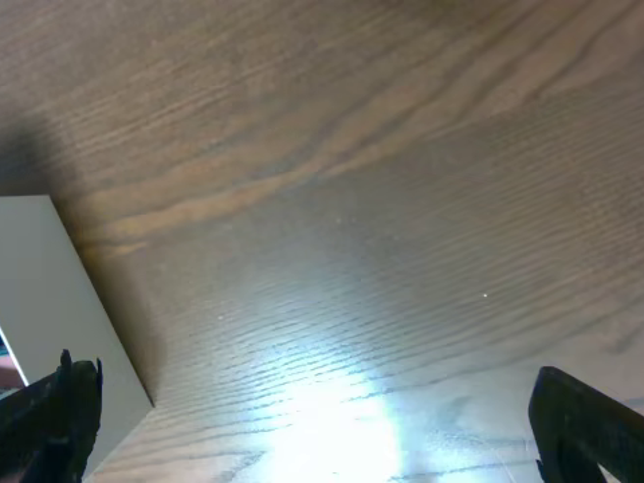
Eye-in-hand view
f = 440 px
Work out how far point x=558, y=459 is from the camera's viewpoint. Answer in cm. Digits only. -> 8.6
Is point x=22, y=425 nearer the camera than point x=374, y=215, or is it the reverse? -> point x=22, y=425
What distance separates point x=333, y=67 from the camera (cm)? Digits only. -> 29.5
